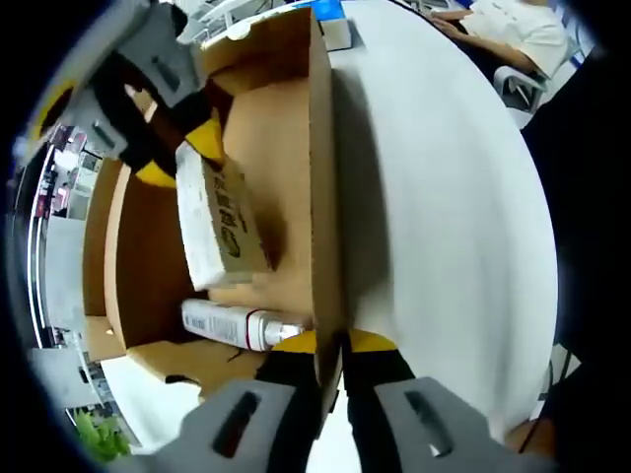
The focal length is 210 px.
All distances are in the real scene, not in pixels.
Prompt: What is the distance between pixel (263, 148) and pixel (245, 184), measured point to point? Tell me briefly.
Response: Roughly 4.0 centimetres.

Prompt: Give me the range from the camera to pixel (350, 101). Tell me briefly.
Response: 17.9 centimetres, roughly.

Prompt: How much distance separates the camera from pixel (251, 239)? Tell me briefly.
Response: Depth: 15.2 centimetres.

